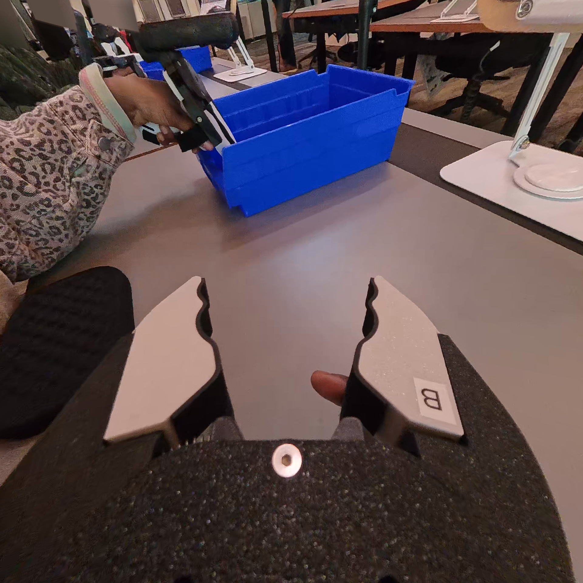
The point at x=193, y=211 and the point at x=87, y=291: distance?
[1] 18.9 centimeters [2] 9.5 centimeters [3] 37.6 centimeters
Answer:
[1]
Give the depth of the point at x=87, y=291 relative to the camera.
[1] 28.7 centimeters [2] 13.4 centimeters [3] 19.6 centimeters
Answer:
[1]
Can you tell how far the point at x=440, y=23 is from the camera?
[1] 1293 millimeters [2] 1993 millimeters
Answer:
[1]
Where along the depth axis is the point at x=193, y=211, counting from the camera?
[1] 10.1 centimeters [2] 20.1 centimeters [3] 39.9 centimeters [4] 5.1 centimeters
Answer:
[3]
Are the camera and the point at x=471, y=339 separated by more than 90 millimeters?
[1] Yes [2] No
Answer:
[1]
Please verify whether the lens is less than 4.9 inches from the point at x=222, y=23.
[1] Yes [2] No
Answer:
[2]
